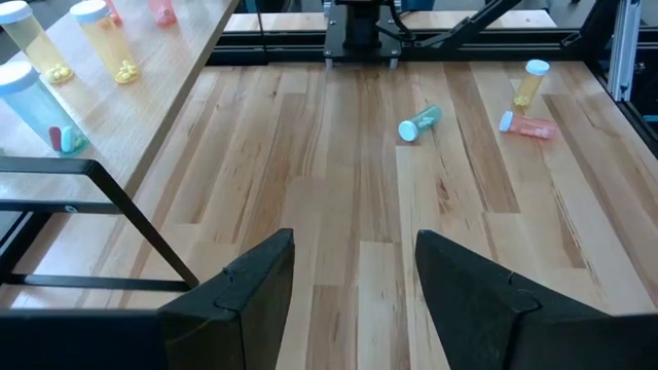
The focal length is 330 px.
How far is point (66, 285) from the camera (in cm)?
32.7
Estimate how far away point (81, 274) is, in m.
0.334
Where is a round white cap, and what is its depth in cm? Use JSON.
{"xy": [19, 75], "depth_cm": 19.4}
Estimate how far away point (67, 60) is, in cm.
31.8
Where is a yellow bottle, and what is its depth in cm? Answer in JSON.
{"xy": [538, 67], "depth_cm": 42.0}
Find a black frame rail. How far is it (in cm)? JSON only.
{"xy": [37, 210], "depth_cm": 21.7}
